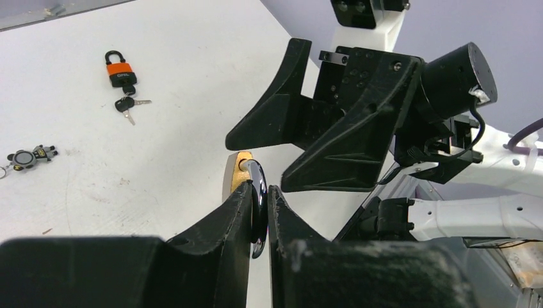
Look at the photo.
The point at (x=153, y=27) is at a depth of 62.1 cm.
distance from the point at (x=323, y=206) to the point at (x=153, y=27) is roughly 55.6 cm
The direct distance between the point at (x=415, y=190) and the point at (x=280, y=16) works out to 63.5 cm.
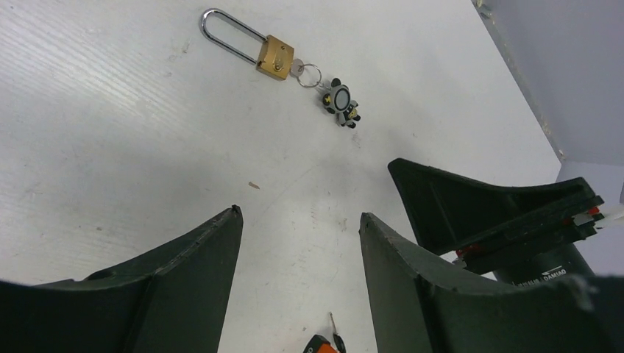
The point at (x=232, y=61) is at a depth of 26.2 cm.
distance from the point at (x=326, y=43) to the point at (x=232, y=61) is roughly 10.0 cm
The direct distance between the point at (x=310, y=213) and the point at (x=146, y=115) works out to 18.1 cm.
